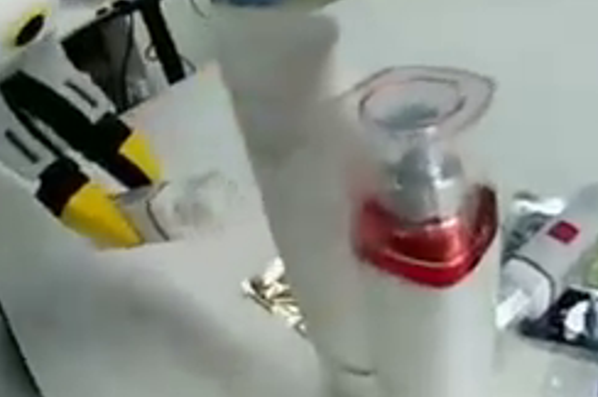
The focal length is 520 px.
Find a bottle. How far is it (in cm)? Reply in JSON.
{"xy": [425, 229], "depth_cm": 13.5}
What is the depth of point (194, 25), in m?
2.068
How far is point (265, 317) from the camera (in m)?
0.305
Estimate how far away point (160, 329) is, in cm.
32.0
